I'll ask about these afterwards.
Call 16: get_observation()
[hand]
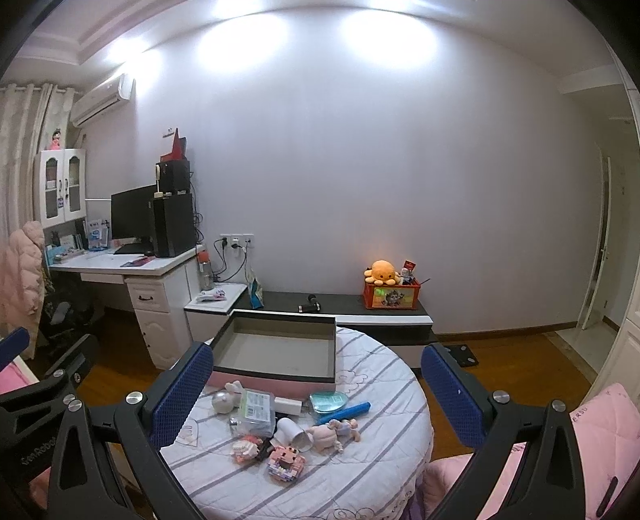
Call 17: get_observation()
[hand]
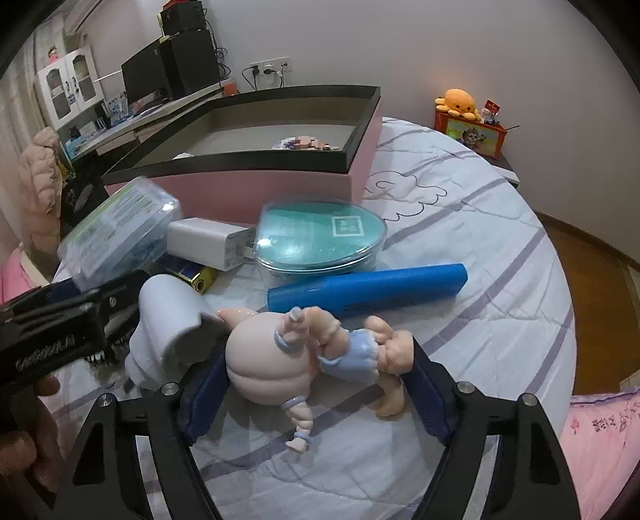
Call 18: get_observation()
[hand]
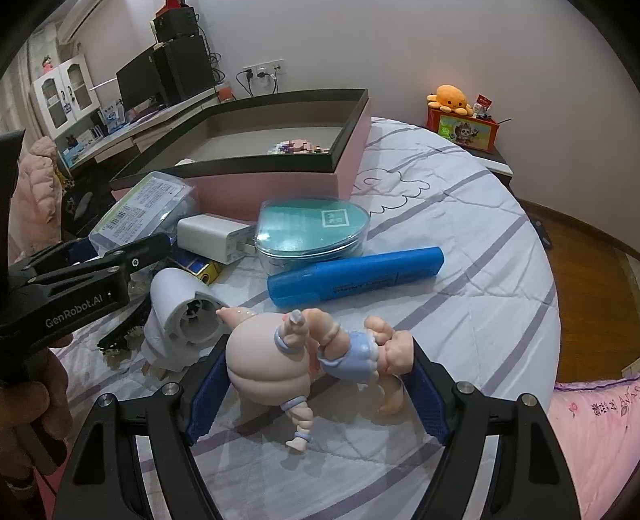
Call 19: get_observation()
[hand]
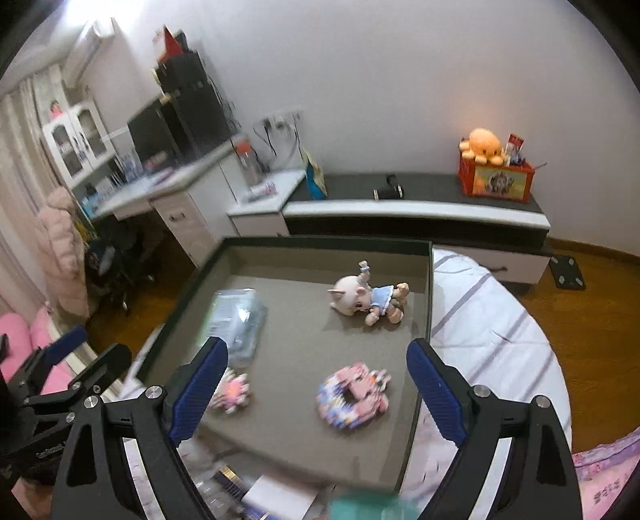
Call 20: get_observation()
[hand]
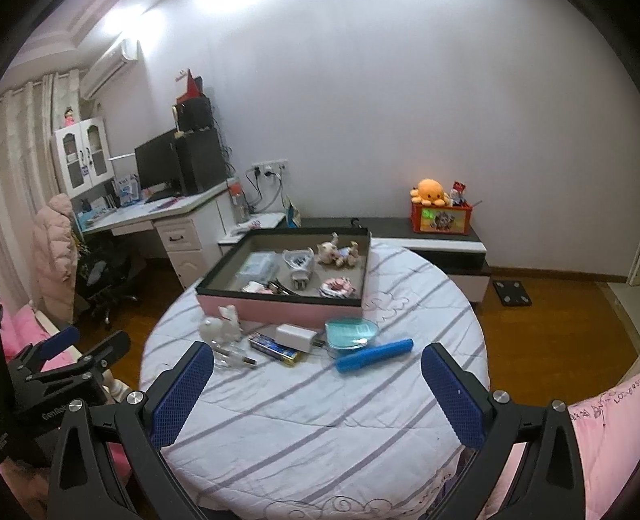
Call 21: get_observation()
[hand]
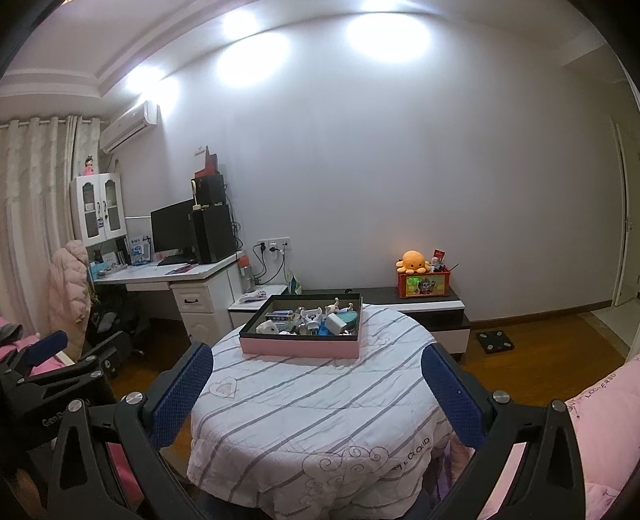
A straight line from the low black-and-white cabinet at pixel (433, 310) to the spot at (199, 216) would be 1.545 m long.
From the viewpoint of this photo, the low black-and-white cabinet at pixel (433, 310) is 1.296 m away.
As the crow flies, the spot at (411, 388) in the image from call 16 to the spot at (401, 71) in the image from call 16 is 1.774 m.
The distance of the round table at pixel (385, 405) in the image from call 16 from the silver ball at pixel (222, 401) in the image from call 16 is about 0.304 m.
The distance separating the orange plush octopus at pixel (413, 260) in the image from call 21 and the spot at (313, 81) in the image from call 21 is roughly 1.403 m.
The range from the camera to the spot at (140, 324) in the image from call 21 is 2.150 m.
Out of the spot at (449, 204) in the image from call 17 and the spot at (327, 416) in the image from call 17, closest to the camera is the spot at (327, 416) in the image from call 17.
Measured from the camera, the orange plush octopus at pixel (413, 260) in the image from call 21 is 1.423 m away.
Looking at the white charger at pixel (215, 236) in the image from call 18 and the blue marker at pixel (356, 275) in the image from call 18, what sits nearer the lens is the blue marker.
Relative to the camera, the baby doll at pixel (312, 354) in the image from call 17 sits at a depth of 0.091 m.
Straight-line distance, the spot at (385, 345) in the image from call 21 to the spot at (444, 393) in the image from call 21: 0.479 m.
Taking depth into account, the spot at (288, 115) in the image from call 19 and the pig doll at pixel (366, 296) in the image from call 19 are 1.167 m apart.
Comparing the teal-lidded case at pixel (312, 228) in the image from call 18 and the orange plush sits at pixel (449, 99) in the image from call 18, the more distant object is the orange plush sits.
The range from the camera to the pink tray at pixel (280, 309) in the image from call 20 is 0.359 m.
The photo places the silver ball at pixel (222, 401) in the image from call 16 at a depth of 0.363 m.
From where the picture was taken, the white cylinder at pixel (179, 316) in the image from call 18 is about 0.107 m away.
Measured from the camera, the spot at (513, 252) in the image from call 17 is 0.140 m away.
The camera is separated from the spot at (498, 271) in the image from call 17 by 0.132 m.
